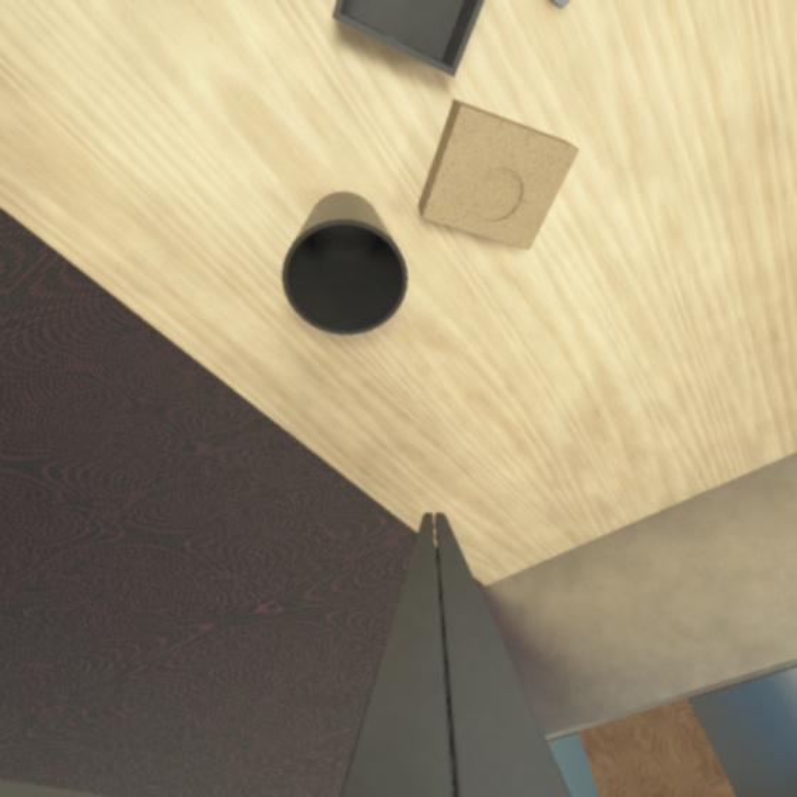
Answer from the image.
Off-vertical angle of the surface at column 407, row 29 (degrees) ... 90
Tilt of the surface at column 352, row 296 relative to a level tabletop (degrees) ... 82
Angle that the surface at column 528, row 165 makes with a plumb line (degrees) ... 90
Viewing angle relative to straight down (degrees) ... 40
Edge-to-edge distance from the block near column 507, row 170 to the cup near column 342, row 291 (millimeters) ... 26
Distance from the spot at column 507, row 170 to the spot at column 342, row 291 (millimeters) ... 138
